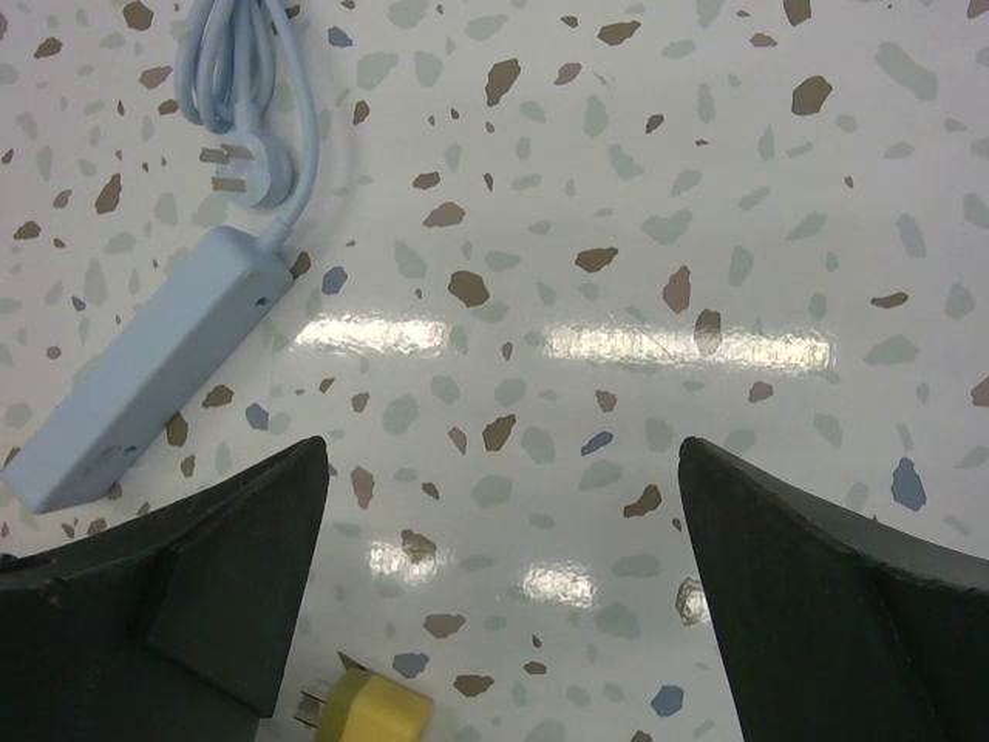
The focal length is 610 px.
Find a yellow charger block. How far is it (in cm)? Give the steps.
Position in the image: (368, 710)
Edge pixels: (325, 704), (431, 704)
Apparent span = 431 - 325 = 106 px
Physical span ≈ 4.8 cm
Depth = focal length × physical span / apparent span = 610 × 4.8 / 106 = 27.6 cm
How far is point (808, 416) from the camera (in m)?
0.261
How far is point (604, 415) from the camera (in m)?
0.278
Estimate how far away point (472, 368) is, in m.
0.292
